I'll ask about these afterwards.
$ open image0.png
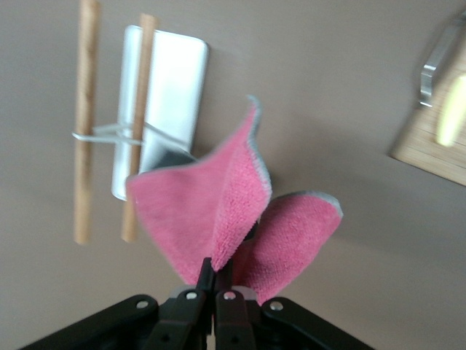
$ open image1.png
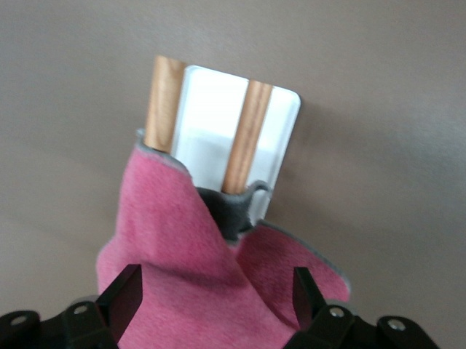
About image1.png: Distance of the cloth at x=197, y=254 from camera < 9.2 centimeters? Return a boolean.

False

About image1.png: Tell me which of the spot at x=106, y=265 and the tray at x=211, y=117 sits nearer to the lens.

The nearer one is the spot at x=106, y=265.

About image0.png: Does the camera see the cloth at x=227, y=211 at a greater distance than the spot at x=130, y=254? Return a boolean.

False

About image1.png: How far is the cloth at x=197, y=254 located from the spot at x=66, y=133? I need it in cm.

Around 23.5 centimeters, point to point.

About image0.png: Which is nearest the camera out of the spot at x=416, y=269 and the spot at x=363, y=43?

Closer: the spot at x=363, y=43

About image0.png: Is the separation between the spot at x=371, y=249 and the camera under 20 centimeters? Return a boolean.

False

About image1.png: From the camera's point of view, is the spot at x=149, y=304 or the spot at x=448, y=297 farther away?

My answer is the spot at x=448, y=297.

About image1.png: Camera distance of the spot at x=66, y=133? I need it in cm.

I'd estimate 29.8 centimeters.

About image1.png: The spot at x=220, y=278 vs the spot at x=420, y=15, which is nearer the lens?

The nearer one is the spot at x=220, y=278.

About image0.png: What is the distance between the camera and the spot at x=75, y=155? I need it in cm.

It's roughly 43.2 centimeters from the lens.

